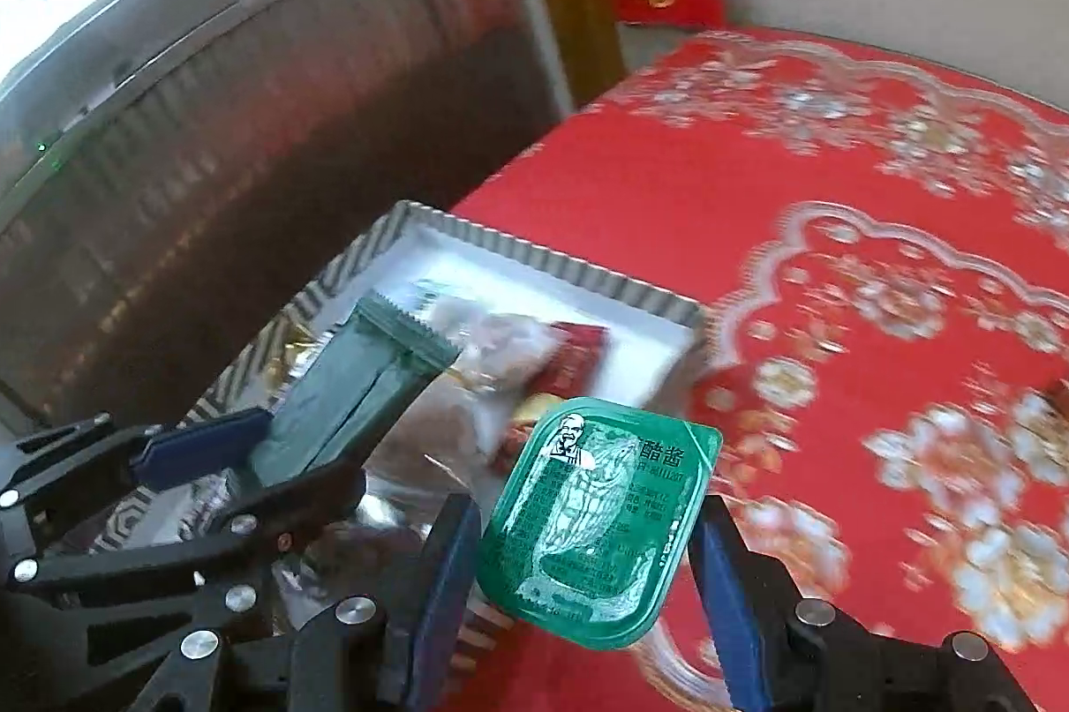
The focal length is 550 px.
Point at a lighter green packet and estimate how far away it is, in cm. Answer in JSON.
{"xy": [600, 502], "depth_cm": 11.4}
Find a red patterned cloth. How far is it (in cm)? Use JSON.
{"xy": [905, 243], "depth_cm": 27.0}
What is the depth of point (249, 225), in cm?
45.2
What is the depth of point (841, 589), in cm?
17.8
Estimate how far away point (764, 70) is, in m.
0.428
